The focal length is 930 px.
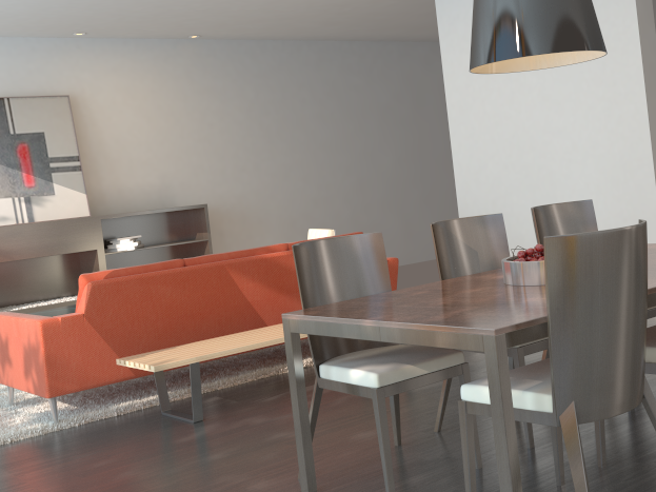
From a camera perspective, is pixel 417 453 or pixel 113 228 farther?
pixel 113 228

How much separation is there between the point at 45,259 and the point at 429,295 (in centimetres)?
660

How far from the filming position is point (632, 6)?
7.05m

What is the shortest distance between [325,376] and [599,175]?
14.7 feet

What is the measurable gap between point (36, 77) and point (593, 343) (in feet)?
28.2

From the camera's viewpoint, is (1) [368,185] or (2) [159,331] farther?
(1) [368,185]

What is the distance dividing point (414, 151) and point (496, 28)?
9.65 metres

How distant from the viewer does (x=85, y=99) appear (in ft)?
34.3

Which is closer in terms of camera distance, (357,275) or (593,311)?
(593,311)

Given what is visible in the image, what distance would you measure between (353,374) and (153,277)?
2.32 metres

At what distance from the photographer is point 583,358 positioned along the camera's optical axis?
2802 mm

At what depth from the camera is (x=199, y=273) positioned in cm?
581

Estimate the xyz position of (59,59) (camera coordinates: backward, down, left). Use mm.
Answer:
(-10282, -2039, 2927)

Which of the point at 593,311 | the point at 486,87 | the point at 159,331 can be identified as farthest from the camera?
the point at 486,87

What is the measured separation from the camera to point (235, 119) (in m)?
11.5

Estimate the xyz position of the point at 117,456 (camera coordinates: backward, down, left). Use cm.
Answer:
(-468, 102, 102)

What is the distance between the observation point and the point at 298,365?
3705mm

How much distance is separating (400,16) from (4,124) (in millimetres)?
4642

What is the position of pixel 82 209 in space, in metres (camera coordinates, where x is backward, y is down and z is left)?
(-10.05, -0.40, 2.59)

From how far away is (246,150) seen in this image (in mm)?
11630

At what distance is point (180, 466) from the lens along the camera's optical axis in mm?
4369

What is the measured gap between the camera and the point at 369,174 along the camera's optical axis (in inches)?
501

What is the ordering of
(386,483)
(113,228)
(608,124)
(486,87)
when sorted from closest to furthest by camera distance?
(386,483) → (608,124) → (486,87) → (113,228)
